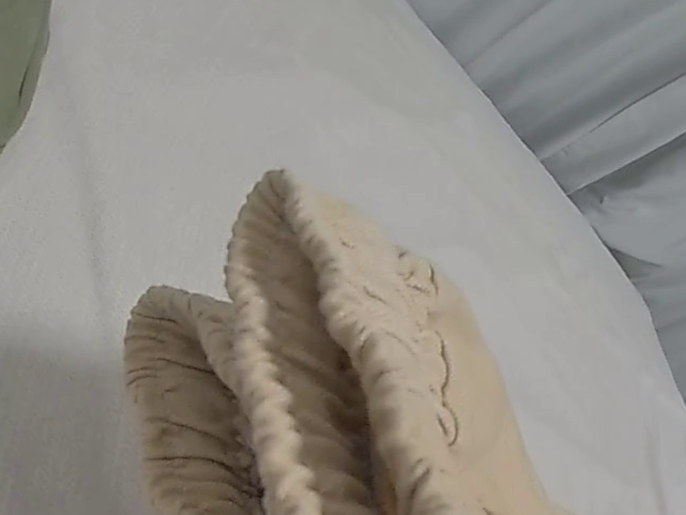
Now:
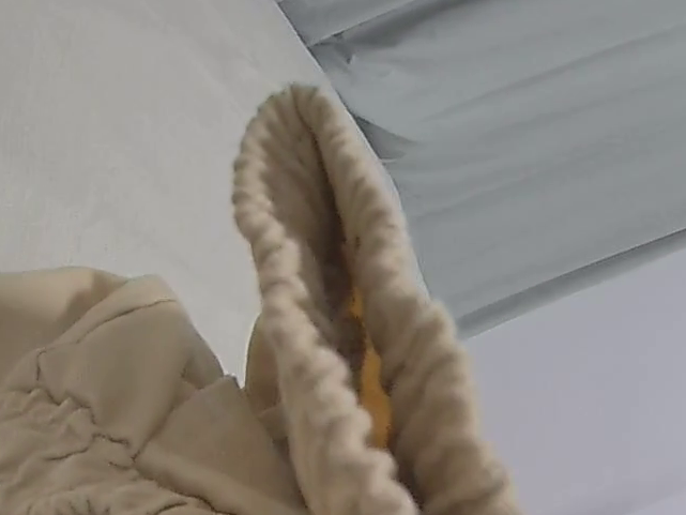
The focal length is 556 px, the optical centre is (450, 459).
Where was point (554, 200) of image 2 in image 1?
out of view
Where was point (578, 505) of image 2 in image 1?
out of view
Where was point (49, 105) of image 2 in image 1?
[533, 372]
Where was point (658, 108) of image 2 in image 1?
out of view
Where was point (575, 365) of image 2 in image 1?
out of view
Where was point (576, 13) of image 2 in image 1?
out of view
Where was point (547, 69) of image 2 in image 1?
out of view
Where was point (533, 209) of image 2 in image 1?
out of view
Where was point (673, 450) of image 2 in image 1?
out of view
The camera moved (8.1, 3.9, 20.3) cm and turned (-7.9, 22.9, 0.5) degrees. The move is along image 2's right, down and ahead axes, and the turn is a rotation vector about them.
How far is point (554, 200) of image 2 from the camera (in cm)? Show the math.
Same point in image 1: out of view, so can't triangulate
Depth: about 163.5 cm
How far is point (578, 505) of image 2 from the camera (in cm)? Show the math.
Same point in image 1: out of view, so can't triangulate
Depth: about 209.9 cm
